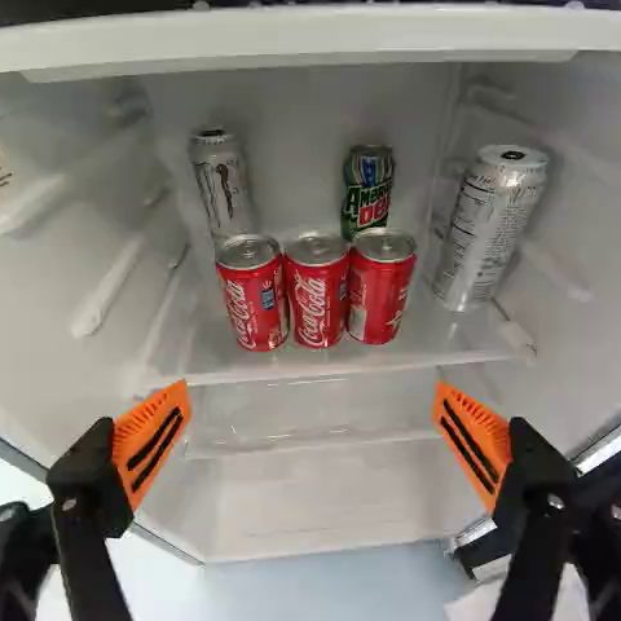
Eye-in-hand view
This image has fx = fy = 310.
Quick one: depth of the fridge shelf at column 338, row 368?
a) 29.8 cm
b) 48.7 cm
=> a)
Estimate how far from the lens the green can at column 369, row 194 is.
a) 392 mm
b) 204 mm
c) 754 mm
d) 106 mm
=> a)
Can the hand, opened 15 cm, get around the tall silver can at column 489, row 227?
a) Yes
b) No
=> a)
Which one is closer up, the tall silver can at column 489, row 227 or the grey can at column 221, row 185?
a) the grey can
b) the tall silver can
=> b)
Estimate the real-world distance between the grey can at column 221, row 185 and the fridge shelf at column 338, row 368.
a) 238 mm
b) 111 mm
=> a)
